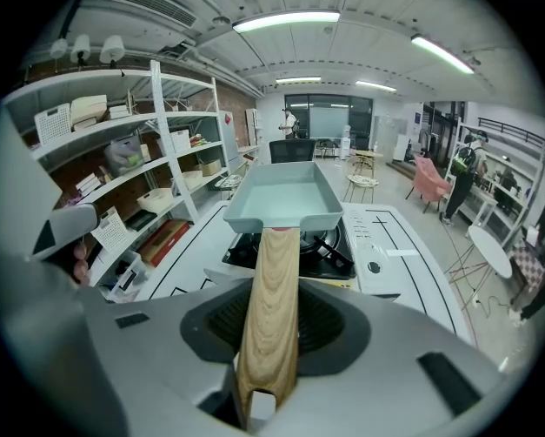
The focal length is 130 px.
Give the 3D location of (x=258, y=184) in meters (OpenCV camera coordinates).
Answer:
(-0.028, -0.070, 0.261)

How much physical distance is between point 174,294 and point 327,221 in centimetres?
35.6

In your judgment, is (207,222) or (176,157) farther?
(176,157)

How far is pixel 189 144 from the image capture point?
1.246 metres

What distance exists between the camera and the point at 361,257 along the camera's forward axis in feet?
0.651

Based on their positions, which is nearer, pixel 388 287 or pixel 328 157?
pixel 388 287

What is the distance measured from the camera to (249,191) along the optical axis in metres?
0.235

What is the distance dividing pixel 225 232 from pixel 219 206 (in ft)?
0.629

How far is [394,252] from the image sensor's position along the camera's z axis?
0.899 feet

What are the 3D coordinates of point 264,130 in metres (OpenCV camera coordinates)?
(-0.337, -3.592, 4.720)

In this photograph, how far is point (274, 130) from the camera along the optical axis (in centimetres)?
464.8

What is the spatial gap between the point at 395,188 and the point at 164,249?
4.261 m

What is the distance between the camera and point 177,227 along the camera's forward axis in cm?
134.1

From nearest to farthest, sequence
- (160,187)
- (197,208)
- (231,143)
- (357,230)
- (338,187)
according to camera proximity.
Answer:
(357,230) < (160,187) < (197,208) < (231,143) < (338,187)

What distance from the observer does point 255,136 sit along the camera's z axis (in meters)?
4.002

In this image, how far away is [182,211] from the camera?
1761 mm

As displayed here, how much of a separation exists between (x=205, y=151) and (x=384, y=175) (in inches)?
179.20

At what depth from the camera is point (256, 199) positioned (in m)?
0.220

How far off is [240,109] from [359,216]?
4.812m

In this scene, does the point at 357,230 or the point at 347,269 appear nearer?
the point at 347,269

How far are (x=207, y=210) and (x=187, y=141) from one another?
0.945 metres

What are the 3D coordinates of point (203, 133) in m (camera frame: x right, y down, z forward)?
(-1.149, -1.399, 1.806)

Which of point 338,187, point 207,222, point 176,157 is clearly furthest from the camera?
point 338,187
